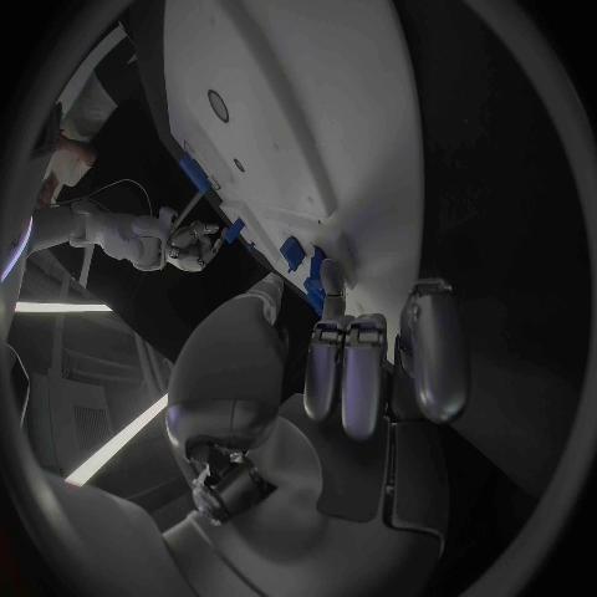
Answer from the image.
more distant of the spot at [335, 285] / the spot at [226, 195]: the spot at [226, 195]
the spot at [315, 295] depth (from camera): 24.9 cm
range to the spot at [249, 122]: 7.5 cm
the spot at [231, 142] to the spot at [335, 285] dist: 12.4 cm
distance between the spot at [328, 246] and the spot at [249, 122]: 8.7 cm
